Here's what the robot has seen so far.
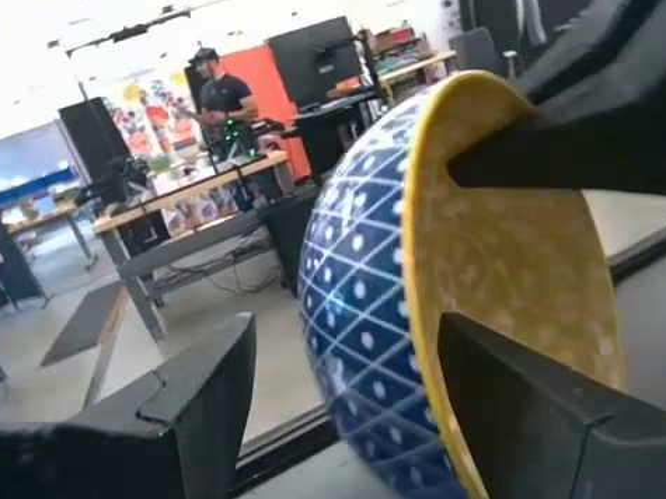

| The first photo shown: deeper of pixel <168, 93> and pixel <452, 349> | pixel <168, 93> |
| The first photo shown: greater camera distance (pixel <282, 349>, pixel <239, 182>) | pixel <239, 182> |
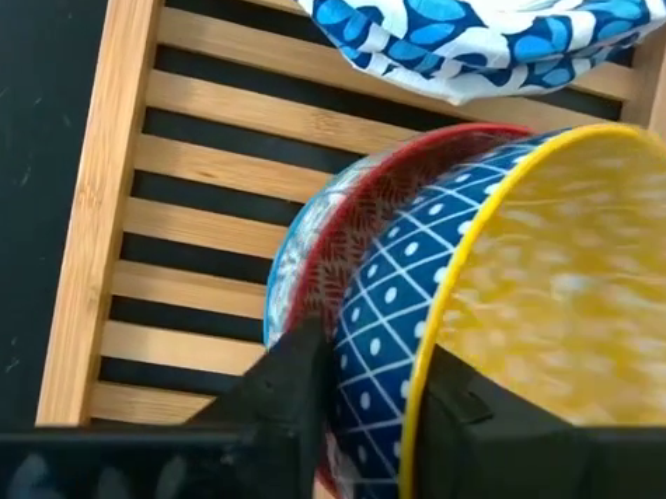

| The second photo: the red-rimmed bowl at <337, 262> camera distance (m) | 0.11 |
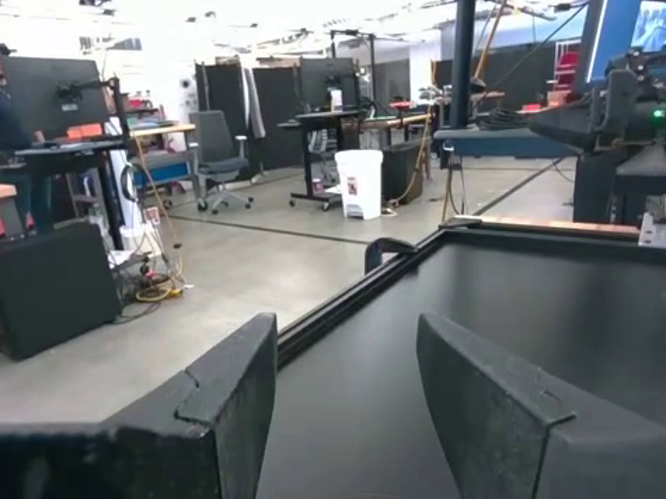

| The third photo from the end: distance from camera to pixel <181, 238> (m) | 2.91 |
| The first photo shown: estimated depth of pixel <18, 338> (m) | 3.84 |
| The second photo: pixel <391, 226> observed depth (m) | 0.09 |
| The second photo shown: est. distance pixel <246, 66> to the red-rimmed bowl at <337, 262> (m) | 0.12 |
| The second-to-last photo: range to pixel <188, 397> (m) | 0.20 |
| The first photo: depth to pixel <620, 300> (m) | 0.54 |
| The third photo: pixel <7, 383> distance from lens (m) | 2.06 |
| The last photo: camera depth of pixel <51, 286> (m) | 2.31 |
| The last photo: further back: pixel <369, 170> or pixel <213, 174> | pixel <213, 174> |
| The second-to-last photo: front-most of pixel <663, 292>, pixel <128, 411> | pixel <663, 292> |
